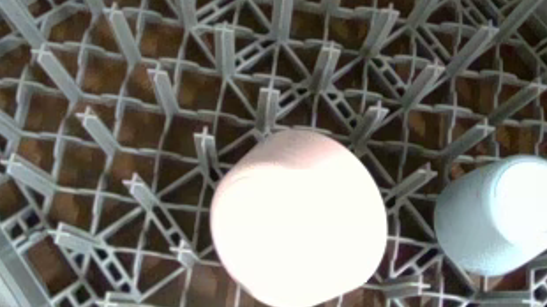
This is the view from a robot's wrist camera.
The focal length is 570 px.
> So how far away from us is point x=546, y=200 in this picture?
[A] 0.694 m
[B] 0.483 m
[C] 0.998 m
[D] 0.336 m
D
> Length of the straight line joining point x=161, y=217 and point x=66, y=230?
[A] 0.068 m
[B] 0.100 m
A
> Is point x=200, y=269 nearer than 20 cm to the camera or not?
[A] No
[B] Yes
A
